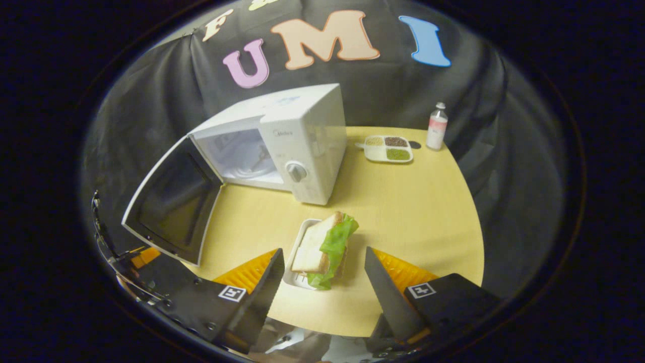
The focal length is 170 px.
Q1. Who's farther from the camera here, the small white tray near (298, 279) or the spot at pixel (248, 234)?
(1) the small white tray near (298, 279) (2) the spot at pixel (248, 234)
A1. 2

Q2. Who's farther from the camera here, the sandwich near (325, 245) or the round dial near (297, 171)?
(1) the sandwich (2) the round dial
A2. 2

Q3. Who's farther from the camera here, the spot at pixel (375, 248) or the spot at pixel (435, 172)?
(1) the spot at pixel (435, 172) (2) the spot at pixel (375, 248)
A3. 1

